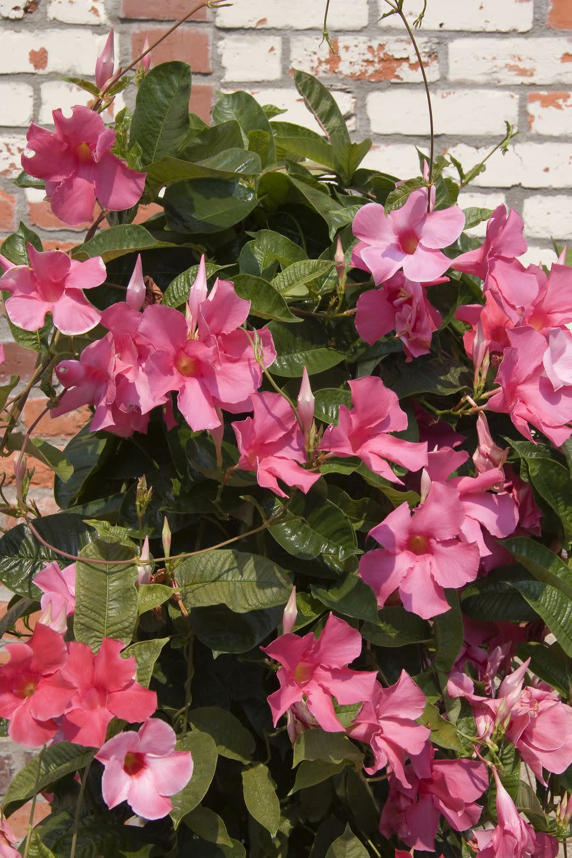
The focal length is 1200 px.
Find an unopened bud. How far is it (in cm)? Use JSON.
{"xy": [305, 404], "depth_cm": 99.7}
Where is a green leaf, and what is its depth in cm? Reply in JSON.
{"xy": [232, 581], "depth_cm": 102.2}
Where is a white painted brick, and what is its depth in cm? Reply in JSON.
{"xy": [444, 111], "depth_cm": 171.2}
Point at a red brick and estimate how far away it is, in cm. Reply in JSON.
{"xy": [176, 46], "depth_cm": 168.3}
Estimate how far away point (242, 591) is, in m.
1.014
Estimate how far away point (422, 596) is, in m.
1.030
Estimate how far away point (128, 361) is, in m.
1.021
